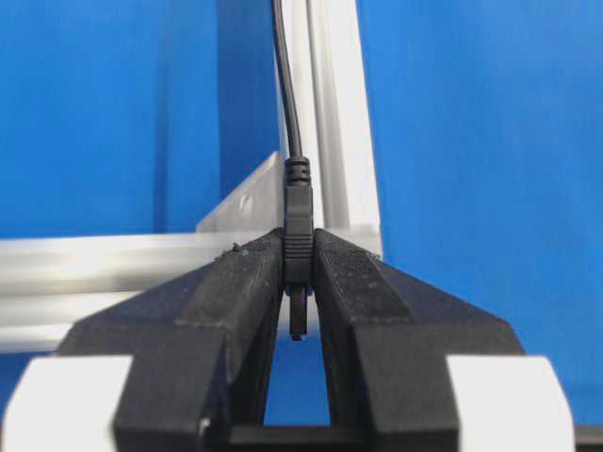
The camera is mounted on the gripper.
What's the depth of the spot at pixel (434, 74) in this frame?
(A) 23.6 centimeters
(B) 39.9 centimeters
(A)
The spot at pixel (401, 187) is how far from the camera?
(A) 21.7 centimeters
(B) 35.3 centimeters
(A)
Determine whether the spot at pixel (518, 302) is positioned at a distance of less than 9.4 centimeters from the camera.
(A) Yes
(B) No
(B)
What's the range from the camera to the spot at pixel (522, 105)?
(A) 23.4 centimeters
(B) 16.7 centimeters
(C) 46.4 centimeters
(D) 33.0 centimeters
(A)
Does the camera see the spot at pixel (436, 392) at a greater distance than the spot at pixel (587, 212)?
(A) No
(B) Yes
(A)
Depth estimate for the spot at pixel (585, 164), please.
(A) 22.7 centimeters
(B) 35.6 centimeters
(A)
